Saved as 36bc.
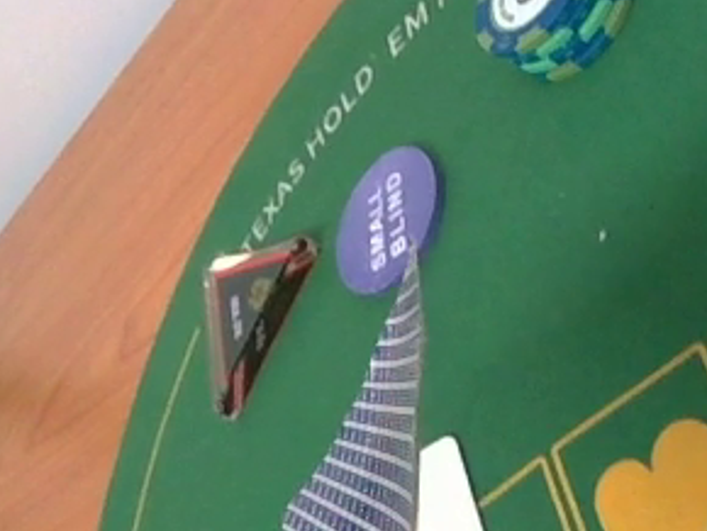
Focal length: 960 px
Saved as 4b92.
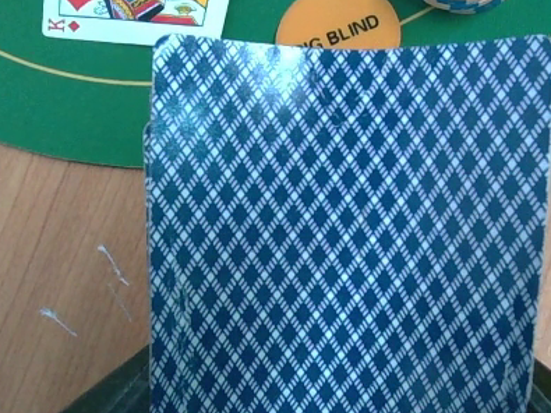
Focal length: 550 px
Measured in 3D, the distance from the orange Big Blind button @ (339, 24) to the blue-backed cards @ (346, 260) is 0.15 metres.
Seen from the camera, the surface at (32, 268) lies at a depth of 0.23 metres.
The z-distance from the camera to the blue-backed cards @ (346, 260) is 0.08 metres.
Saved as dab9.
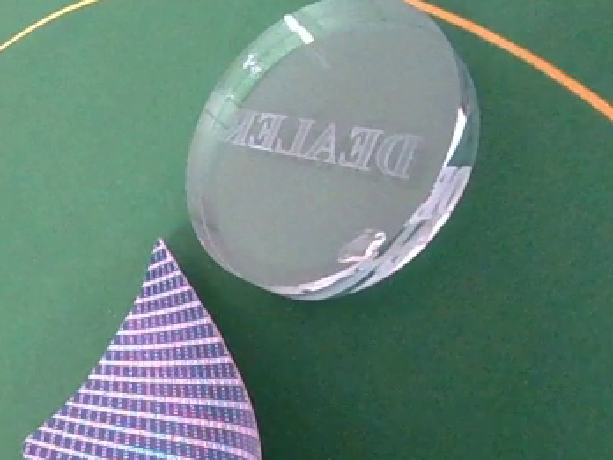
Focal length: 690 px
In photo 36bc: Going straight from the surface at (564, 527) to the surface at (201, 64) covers 0.34 metres.
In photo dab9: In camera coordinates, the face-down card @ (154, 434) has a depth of 0.13 metres.
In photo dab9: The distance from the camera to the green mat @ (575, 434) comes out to 0.10 metres.
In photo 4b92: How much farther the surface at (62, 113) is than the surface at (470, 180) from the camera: 0.16 metres.
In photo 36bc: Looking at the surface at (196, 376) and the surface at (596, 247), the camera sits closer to the surface at (596, 247).
